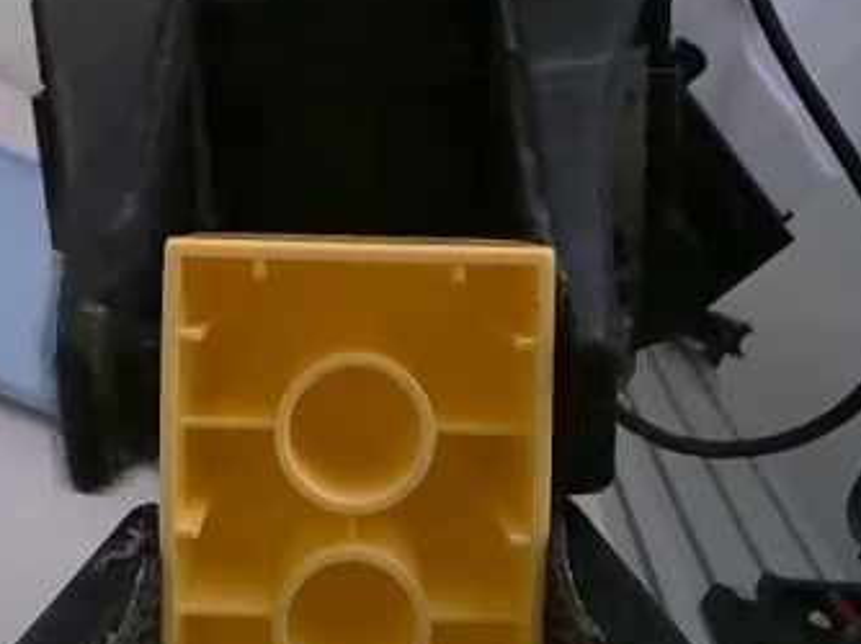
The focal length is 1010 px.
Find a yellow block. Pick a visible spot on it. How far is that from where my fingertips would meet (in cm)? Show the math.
Where the fingertips would meet: pixel (331, 562), depth ≈ 9.5 cm
Yellow block: pixel (351, 382), depth ≈ 8.4 cm
Forward = object depth − fingertip depth = 8.4 − 9.5 = -1.1 cm
Right of the fingertips ≈ 0.2 cm
Down from the fingertips ≈ -1.9 cm
Distance = √(forward² + right² + down²) = √((-1.1)² + 0.2² + (-1.9)²) = 2.2 cm
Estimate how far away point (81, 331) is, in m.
0.084
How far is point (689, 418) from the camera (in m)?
0.697
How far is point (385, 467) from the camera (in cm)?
8.5
